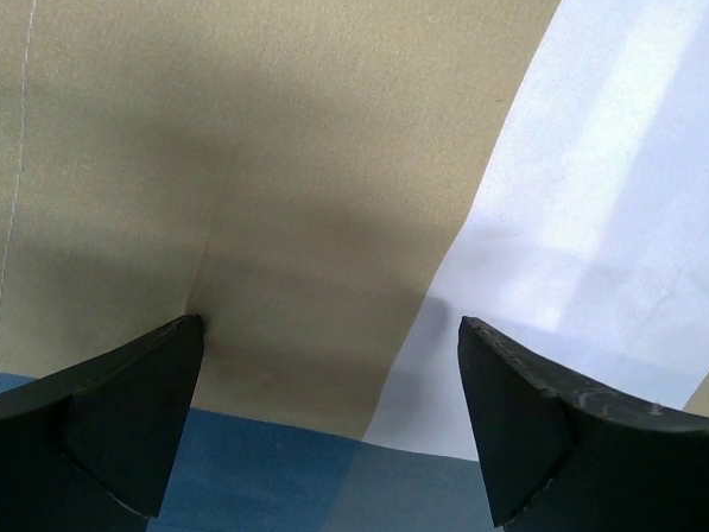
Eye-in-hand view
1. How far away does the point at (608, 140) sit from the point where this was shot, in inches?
5.8in
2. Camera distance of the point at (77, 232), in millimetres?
127mm
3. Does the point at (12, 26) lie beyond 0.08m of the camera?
yes
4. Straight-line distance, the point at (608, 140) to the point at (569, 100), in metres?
0.020m
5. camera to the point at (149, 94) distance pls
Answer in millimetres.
118mm
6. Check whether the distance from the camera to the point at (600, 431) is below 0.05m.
no
